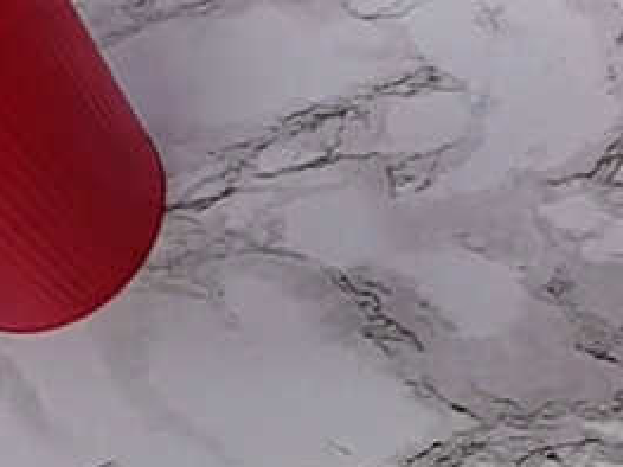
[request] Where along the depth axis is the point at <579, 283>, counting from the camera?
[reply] The estimated depth of the point at <579, 283> from the camera is 11.3 in.
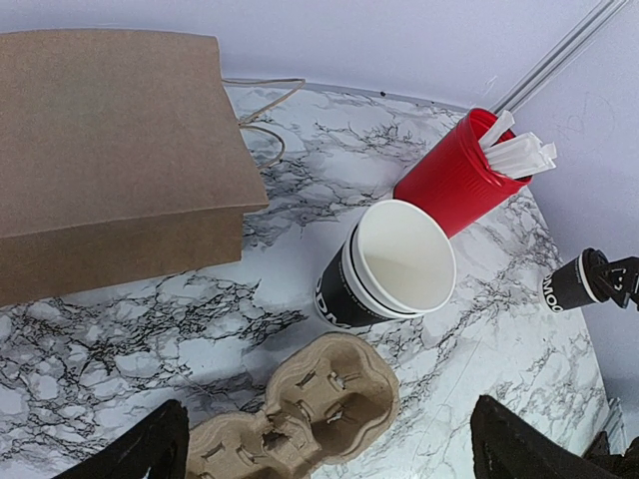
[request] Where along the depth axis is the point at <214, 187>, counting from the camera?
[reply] The estimated depth of the point at <214, 187> from the camera is 8.4 in.
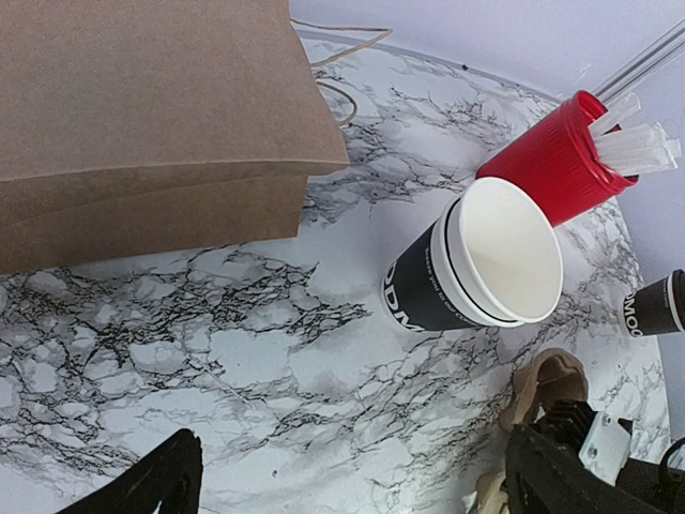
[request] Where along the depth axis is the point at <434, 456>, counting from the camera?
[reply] The estimated depth of the point at <434, 456> from the camera is 10.6 in.
